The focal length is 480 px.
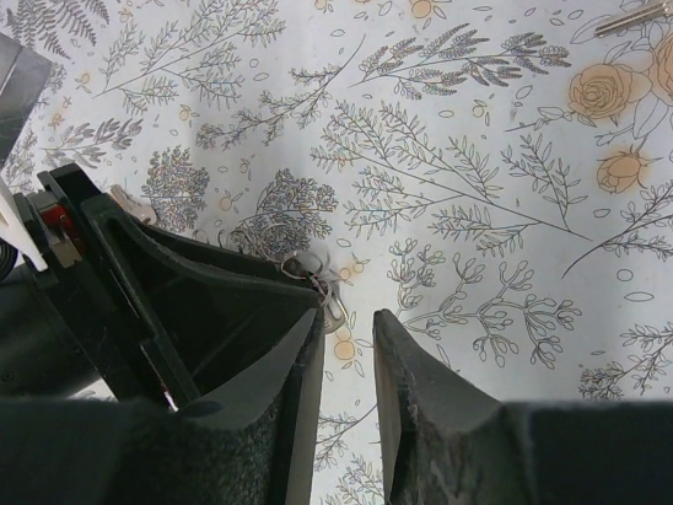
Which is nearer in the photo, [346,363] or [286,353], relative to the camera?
[286,353]

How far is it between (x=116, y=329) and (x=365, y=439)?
152 mm

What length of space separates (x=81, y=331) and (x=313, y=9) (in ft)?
0.739

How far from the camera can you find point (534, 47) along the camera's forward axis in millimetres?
237

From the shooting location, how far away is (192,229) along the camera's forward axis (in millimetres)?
325

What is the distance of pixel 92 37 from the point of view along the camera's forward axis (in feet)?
1.229

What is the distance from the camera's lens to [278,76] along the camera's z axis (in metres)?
0.301

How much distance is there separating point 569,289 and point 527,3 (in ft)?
0.475

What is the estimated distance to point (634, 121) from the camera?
0.217 meters

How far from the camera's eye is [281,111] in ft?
0.979

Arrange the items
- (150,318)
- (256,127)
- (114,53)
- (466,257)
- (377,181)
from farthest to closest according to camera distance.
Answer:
(114,53)
(256,127)
(377,181)
(466,257)
(150,318)

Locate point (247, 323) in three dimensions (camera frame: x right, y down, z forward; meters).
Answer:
(-0.041, 0.033, 0.222)

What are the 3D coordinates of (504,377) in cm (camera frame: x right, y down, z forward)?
(8.4, 6.3, 23.7)

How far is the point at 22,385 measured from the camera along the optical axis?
17.5cm

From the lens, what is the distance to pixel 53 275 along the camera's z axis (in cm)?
16.3

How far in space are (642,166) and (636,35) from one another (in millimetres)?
62

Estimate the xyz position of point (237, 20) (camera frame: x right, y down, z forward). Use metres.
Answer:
(-0.064, -0.151, 0.316)

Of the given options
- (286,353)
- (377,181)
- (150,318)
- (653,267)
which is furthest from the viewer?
(377,181)

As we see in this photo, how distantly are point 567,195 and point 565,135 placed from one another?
2.9cm

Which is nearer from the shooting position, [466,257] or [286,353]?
[286,353]

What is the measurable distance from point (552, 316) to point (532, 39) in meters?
0.138

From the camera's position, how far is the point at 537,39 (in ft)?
0.775

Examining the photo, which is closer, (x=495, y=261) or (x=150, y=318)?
(x=150, y=318)
